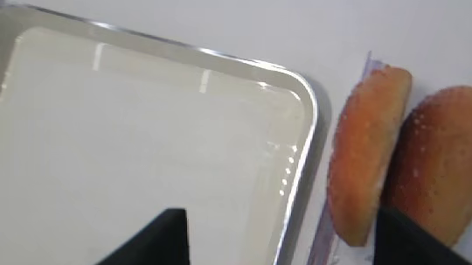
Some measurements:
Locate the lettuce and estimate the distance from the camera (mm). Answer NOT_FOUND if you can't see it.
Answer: NOT_FOUND
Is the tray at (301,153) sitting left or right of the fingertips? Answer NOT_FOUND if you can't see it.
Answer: right
